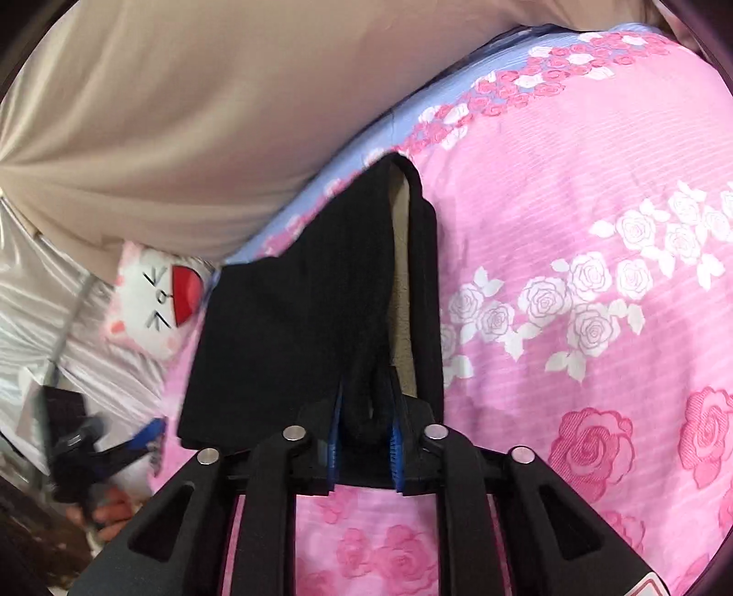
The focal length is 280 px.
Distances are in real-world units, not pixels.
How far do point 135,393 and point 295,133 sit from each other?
37.59 inches

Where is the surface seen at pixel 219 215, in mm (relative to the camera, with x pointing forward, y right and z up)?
(557, -339, 210)

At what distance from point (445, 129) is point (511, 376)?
0.904ft

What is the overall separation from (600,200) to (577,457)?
0.435 ft

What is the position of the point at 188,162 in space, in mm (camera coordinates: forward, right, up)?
(372, -312, 252)

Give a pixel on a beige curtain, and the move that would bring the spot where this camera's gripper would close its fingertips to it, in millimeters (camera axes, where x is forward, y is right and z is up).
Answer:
[206, 105], offset (156, -239, 334)

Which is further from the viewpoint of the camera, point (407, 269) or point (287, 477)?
point (407, 269)

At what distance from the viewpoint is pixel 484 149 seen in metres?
0.204

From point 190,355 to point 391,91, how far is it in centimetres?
72.9

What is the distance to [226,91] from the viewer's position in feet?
0.896

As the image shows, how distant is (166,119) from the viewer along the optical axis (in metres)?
0.286

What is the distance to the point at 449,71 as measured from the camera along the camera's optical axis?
31.2 centimetres

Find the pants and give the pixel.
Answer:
(293,330)

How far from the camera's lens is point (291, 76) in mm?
273

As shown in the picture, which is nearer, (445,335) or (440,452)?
(440,452)

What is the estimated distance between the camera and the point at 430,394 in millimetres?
127

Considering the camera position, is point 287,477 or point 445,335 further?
point 445,335

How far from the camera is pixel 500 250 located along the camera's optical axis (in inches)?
5.91

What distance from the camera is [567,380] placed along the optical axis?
0.094m
